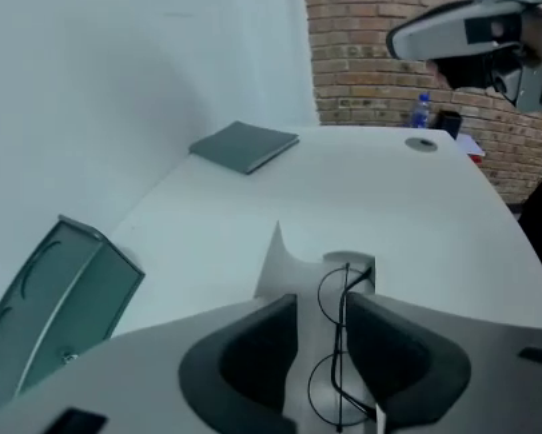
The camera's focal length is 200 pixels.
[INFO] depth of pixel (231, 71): 0.56 meters
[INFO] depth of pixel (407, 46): 0.10 meters
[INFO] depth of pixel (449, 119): 0.65 meters
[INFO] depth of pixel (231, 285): 0.21 meters
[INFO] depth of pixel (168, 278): 0.24 meters
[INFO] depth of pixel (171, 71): 0.37 meters
